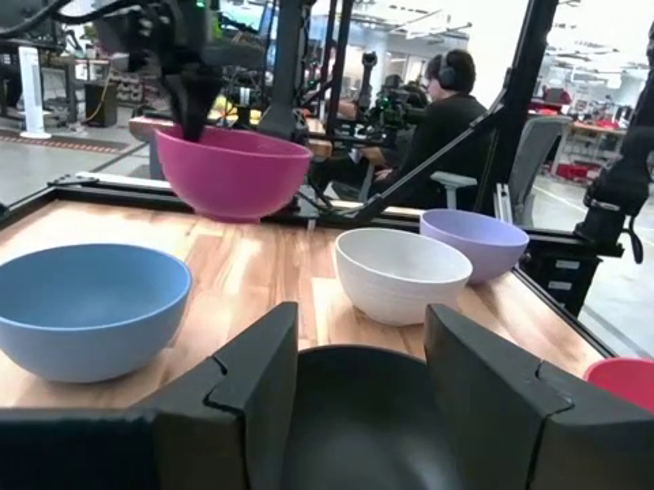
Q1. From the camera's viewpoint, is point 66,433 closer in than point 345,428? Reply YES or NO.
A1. YES

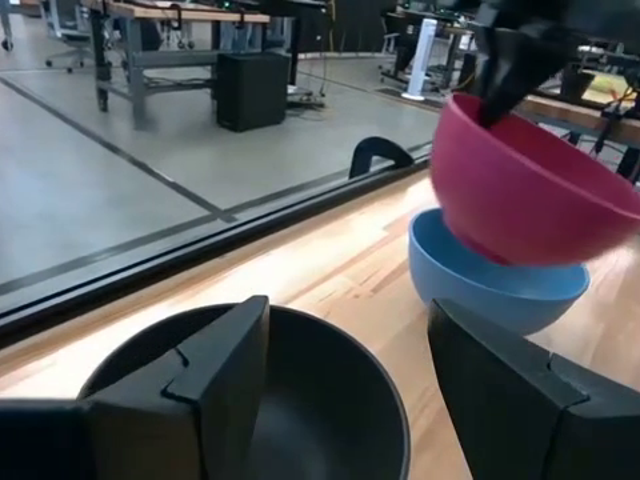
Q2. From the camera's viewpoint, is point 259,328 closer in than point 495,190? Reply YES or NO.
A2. YES

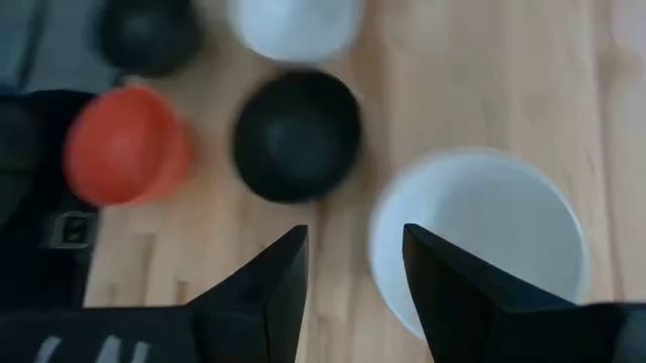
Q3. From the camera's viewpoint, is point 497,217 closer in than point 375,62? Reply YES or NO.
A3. YES

